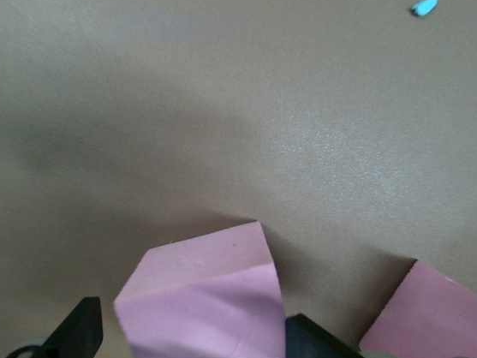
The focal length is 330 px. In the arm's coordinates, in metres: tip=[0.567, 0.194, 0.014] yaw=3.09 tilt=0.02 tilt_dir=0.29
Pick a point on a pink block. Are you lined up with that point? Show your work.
Pink block: pixel (203, 317)
Going straight down, the gripper lands at: (199, 300)
Error right in the image: about 0.005 m
Error up in the image: about 0.015 m (measured parallel to the ground, though from here the point appears below the landing spot)
Image right, in the arm's axes = (cos(yaw), sin(yaw)) = (cos(3.09), sin(3.09)) = (-0.999, 0.052)
Image up, in the arm's axes = (-sin(yaw), cos(yaw)) = (-0.052, -0.999)
Move = error right * image right + error up * image up = 0.005 * (-0.999, 0.052) + 0.015 * (-0.052, -0.999) = (-0.006, -0.015) m
Target = tip + move = (0.567, 0.194) + (-0.006, -0.015) = (0.561, 0.179) m
Distance to move = sqrt((-0.006)^2 + (-0.015)^2) = 0.016 m
Lined up (within 0.02 m)? 0.016 < 0.02, so yes
